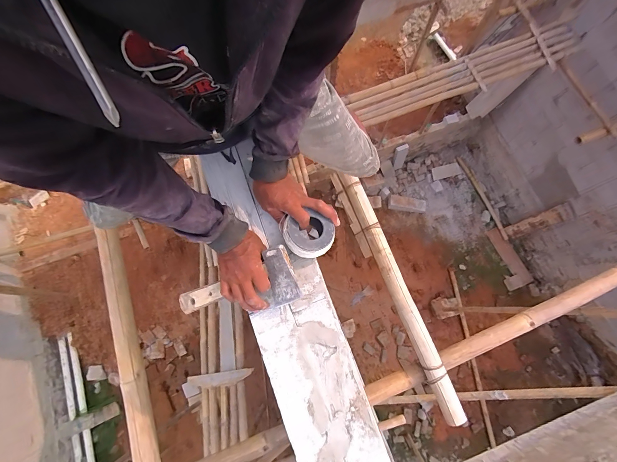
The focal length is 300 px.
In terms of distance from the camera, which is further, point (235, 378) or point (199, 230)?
point (235, 378)

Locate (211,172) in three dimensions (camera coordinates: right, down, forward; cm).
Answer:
(-18.7, -11.3, 57.2)

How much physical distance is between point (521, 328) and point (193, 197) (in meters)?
1.233

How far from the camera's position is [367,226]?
1107 mm

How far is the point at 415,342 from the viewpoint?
100.9 cm

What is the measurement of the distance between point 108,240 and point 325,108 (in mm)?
967

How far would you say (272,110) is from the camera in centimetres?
45.6

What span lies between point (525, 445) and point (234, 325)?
1.913 m

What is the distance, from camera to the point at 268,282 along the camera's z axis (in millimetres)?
498

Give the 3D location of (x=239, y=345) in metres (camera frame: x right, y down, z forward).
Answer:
(-0.542, 0.903, 2.352)

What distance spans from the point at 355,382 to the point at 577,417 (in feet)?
3.539

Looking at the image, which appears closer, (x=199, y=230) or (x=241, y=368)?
(x=199, y=230)

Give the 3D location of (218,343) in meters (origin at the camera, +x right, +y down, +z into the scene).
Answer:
(-0.717, 0.891, 2.360)

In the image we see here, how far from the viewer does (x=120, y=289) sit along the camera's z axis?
1062mm

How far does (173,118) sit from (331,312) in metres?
0.412

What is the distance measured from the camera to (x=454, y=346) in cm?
107.7

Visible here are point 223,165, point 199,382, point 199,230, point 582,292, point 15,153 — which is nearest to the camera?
point 15,153

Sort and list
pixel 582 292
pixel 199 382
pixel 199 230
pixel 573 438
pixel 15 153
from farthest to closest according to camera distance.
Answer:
1. pixel 199 382
2. pixel 582 292
3. pixel 573 438
4. pixel 199 230
5. pixel 15 153

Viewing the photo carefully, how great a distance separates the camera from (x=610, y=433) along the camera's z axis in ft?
3.055

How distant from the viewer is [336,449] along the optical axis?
1.656 ft

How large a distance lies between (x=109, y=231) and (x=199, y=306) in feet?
2.547

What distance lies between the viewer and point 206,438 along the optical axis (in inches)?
84.70

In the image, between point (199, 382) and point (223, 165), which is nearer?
point (223, 165)
